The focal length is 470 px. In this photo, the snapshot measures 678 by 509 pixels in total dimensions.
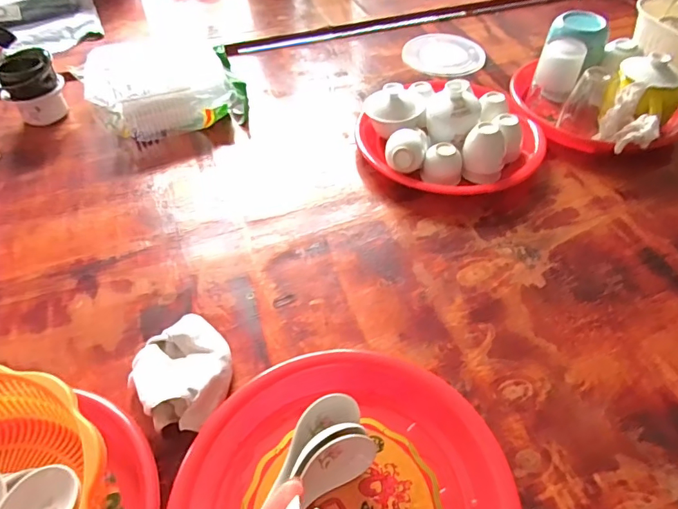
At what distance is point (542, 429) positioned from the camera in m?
0.41

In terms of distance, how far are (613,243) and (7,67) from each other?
0.85 meters

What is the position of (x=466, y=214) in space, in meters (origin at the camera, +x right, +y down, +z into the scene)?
(0.160, -0.050, 0.586)

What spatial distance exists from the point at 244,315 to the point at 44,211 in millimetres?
316

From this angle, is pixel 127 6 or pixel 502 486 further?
pixel 127 6

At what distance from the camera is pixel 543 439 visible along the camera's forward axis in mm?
407

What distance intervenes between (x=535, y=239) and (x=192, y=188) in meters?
0.44

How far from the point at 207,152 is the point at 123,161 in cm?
11.4

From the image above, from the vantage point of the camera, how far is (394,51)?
86.1 cm

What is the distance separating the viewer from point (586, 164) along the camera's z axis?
0.65 meters

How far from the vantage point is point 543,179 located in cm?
62.6

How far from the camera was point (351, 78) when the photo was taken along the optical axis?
80.4 cm

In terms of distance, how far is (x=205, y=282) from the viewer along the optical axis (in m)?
0.53

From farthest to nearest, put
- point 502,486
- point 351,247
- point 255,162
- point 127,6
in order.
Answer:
point 127,6, point 255,162, point 351,247, point 502,486

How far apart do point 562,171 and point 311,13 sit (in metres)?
0.58

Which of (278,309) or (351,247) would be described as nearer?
(278,309)

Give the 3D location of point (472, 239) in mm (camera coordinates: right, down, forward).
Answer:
(160, -18, 560)

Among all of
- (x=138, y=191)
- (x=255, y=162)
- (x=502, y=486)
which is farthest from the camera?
(x=255, y=162)

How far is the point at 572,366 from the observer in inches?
17.64

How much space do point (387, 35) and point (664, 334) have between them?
709 millimetres

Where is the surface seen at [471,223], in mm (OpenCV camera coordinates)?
(164, -38, 577)

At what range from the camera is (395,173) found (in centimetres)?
60.9

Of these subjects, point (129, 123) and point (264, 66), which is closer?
point (129, 123)
